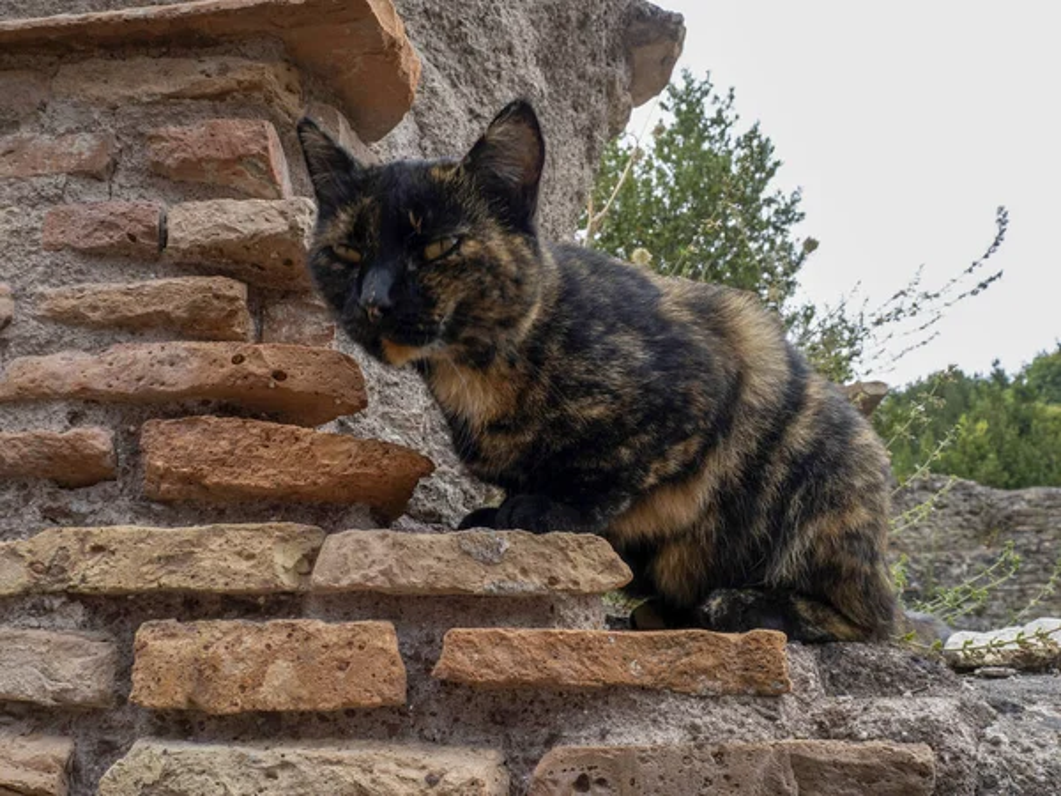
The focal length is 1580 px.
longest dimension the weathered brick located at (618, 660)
8.3 in.
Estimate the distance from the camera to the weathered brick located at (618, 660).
37.6 in.
